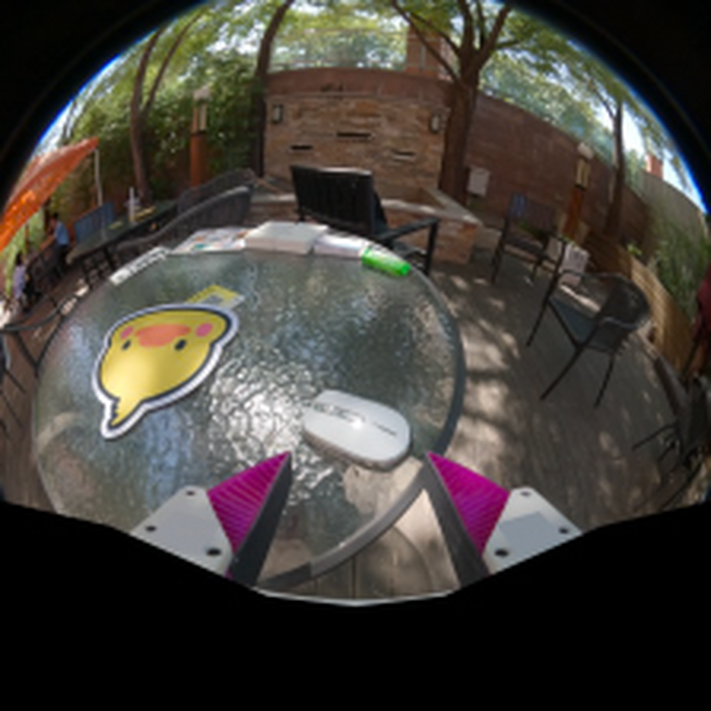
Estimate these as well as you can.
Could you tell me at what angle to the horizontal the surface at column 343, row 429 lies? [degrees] About 14 deg.
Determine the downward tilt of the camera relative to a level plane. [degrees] About 43 deg.
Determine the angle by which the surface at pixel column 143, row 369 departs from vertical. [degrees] About 90 deg.
